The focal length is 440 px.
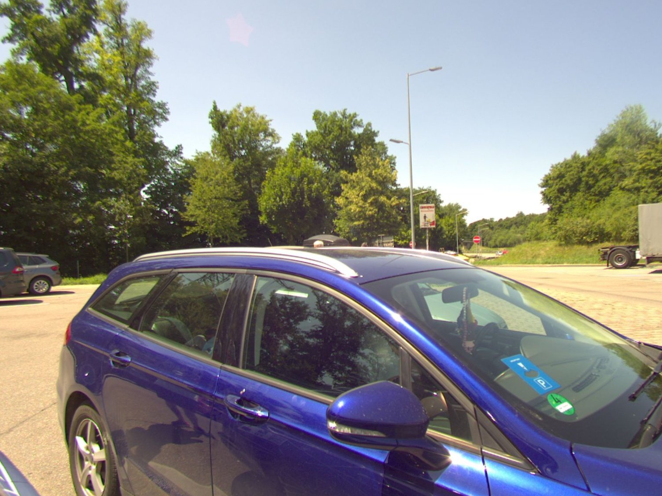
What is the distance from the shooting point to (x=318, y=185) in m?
34.8

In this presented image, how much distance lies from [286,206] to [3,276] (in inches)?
889

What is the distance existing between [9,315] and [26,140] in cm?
1972

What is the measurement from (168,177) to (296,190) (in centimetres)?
1319

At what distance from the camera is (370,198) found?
23.9 meters

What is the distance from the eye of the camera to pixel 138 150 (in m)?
35.5

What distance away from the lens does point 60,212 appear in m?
25.2

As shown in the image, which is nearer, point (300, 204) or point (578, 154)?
point (300, 204)

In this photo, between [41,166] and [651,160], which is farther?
[651,160]

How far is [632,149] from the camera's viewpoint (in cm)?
4203

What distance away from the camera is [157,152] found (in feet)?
123

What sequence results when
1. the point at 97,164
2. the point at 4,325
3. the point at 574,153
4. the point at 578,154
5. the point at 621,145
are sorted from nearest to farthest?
the point at 4,325 < the point at 97,164 < the point at 621,145 < the point at 574,153 < the point at 578,154

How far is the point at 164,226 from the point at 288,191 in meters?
11.7

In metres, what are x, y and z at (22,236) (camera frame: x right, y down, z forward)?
(-16.70, -0.63, 24.30)

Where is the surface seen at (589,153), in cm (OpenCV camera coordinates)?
(2908, -1039, 4820)

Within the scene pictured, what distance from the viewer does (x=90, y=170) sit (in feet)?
94.4

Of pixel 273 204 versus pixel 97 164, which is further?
pixel 273 204

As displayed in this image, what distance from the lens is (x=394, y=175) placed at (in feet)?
79.2

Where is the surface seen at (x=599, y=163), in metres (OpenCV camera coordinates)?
(29.84, -9.16, 47.50)

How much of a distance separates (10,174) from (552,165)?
169 ft

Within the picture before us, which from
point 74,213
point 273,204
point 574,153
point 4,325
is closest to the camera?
point 4,325

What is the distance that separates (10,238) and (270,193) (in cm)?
1709

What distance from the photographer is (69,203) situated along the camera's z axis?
26681mm
